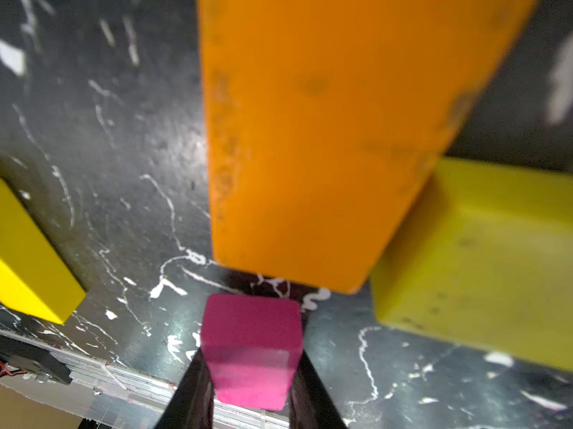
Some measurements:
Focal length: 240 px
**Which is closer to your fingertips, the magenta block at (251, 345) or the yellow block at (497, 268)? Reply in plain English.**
From the fingertips, the nearer of the magenta block at (251, 345) and the yellow block at (497, 268) is the magenta block.

